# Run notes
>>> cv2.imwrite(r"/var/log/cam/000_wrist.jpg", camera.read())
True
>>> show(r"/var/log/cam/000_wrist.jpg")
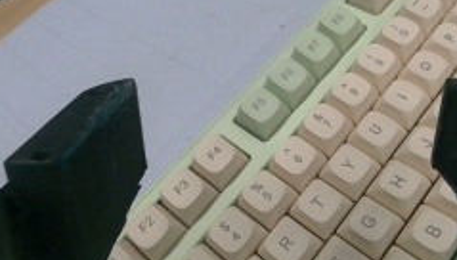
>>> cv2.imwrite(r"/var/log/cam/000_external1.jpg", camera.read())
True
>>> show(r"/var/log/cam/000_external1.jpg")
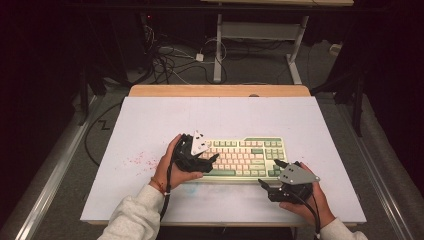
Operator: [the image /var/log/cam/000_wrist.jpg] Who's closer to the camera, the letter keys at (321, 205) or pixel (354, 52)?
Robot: letter keys at (321, 205)
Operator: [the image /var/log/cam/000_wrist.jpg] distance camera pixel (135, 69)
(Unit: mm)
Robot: 275
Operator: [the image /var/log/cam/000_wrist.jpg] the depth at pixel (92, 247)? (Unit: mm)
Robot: 81
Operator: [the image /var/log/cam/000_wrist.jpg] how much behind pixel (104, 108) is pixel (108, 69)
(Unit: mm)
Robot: 192
